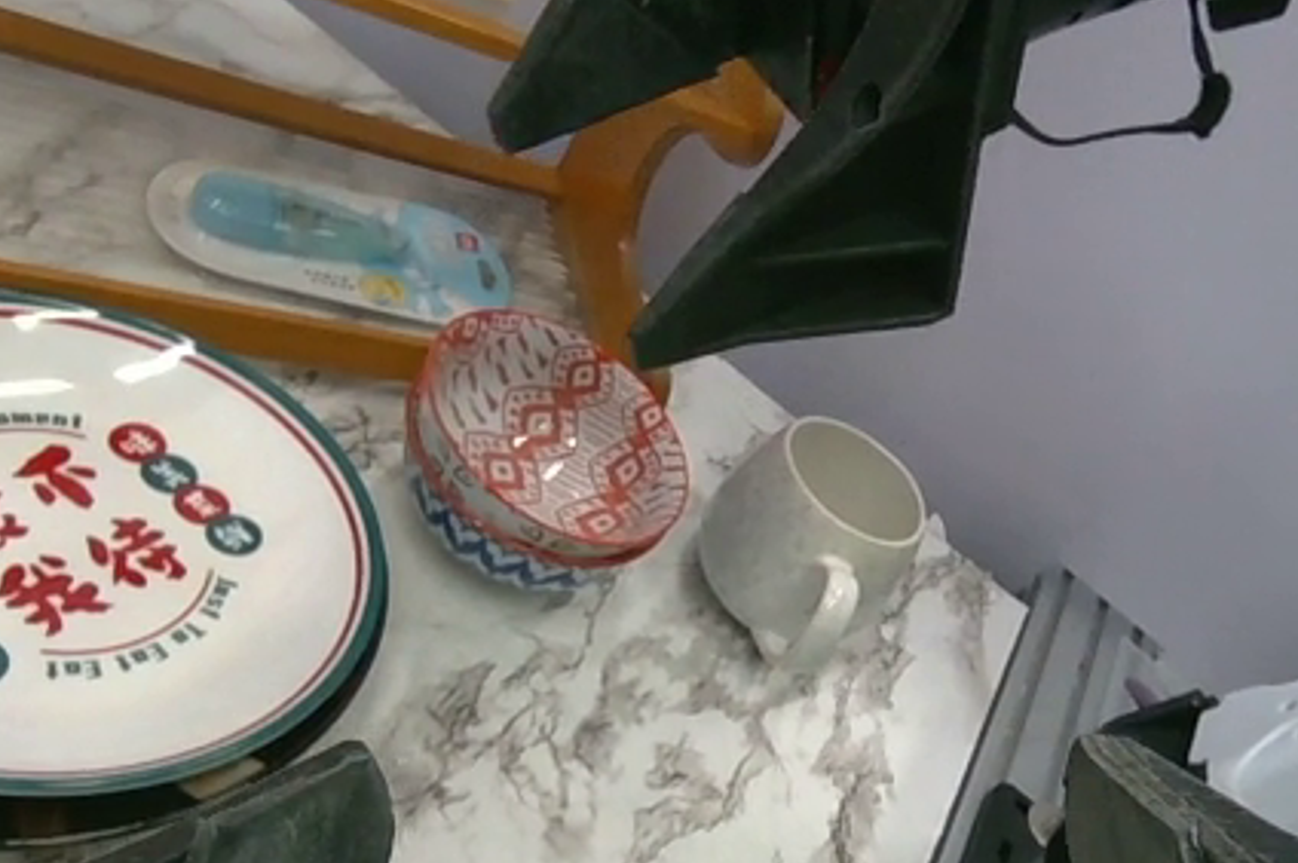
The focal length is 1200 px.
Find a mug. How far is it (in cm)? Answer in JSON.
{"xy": [809, 537], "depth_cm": 52.1}
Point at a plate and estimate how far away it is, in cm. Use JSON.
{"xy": [93, 567], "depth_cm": 38.6}
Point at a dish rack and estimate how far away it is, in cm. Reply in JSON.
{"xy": [592, 188], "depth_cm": 65.6}
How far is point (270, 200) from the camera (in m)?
0.540
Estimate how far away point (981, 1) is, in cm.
23.1
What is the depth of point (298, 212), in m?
0.547
